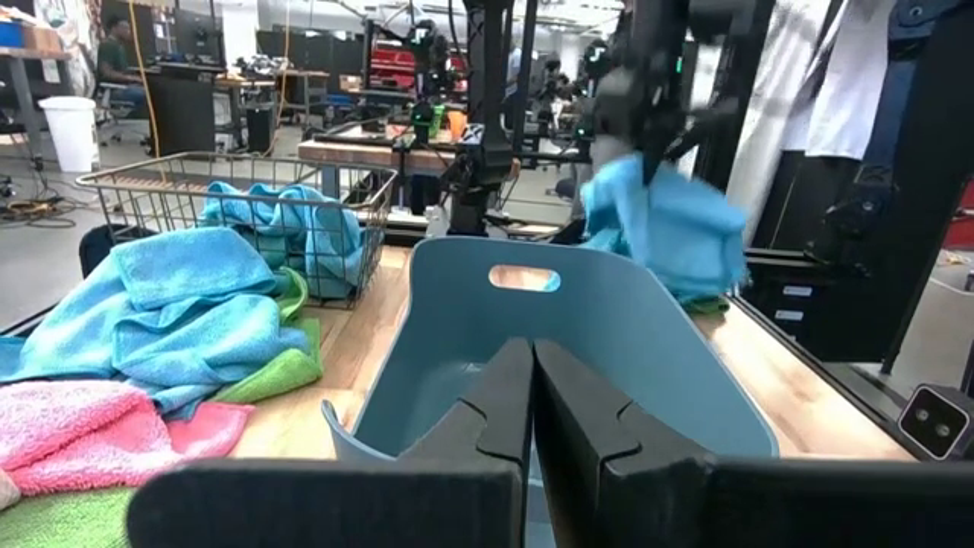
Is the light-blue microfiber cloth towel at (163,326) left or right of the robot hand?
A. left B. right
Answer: A. left
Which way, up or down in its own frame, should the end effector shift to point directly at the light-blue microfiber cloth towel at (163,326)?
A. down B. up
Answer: A. down
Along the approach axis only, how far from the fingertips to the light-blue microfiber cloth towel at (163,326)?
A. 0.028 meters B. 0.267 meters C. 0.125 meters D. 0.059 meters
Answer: B. 0.267 meters
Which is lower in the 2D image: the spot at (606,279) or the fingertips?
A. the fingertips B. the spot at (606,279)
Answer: A. the fingertips
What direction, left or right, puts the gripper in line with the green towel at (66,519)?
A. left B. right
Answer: A. left
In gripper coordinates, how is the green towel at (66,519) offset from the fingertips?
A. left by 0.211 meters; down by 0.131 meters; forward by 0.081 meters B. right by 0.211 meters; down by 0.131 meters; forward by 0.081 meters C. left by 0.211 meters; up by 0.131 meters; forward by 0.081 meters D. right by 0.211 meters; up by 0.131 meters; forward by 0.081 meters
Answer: A. left by 0.211 meters; down by 0.131 meters; forward by 0.081 meters
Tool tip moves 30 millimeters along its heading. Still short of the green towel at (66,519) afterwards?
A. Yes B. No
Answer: A. Yes
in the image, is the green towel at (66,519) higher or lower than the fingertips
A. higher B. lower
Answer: B. lower
